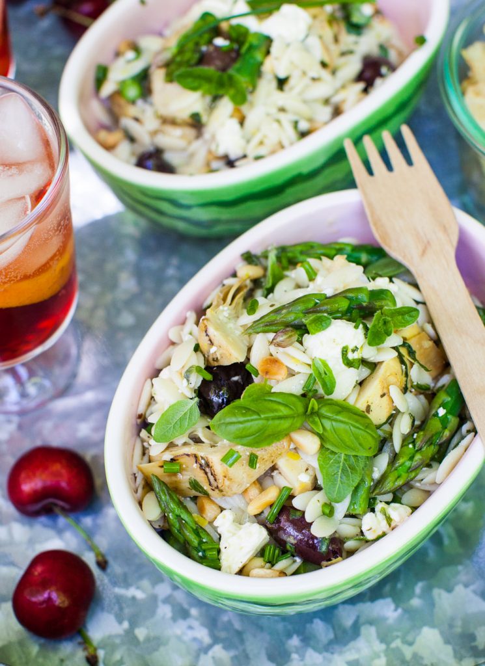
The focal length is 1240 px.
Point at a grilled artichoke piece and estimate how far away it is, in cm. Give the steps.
Pixel: (214, 467)
Edge pixels: (144, 475), (287, 450)
Apparent span = sqrt((287 - 144)**2 + (475 - 450)**2) = 145 px
Real span ~ 4.4 cm
Distance = focal length * real span / apparent span = 1240 * 4.4 / 145 = 37.6 cm
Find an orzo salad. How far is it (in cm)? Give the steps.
Pixel: (297, 414)
Edge pixels: (178, 547), (412, 278)
Apparent span = sqrt((412 - 178)**2 + (547 - 278)**2) = 357 px
Real span ~ 10.9 cm
Distance = focal length * real span / apparent span = 1240 * 10.9 / 357 = 37.9 cm
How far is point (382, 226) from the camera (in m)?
0.416
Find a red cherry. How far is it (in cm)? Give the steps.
Pixel: (53, 486)
Edge pixels: (22, 455), (107, 564)
Apparent span = sqrt((107 - 22)**2 + (564 - 455)**2) = 138 px
Real span ~ 4.8 cm
Distance = focal length * real span / apparent span = 1240 * 4.8 / 138 = 43.1 cm
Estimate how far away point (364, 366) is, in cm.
38.2
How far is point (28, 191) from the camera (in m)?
0.388
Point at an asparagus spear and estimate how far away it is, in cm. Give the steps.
Pixel: (323, 306)
Edge pixels: (245, 331), (392, 295)
Apparent span = sqrt((392 - 245)**2 + (331 - 295)**2) = 151 px
Real span ~ 4.7 cm
Distance = focal length * real span / apparent span = 1240 * 4.7 / 151 = 38.6 cm
